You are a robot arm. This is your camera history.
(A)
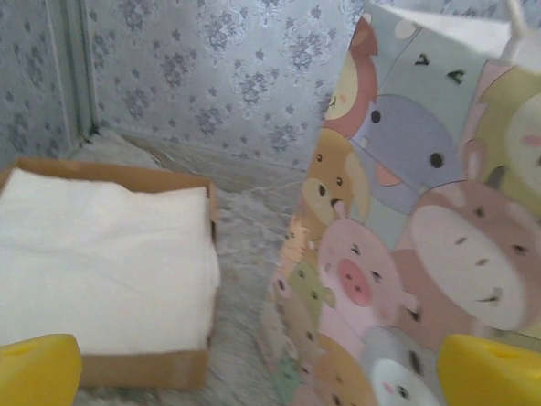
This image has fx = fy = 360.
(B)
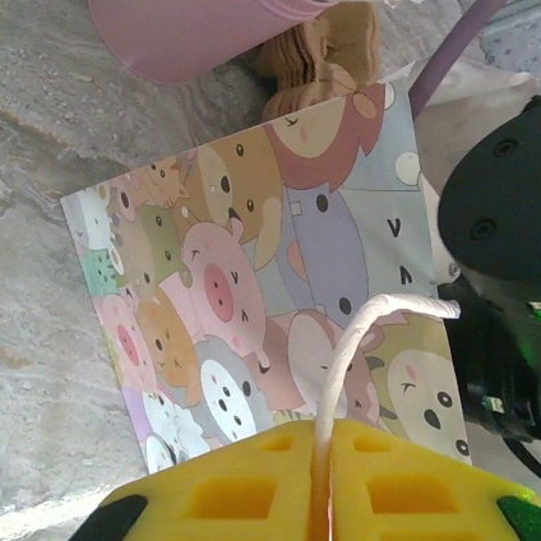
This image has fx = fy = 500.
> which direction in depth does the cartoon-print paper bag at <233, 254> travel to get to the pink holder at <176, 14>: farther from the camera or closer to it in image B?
Farther.
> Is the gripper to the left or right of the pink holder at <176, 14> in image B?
Right.
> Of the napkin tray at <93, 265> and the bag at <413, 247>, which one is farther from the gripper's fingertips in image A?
The napkin tray.
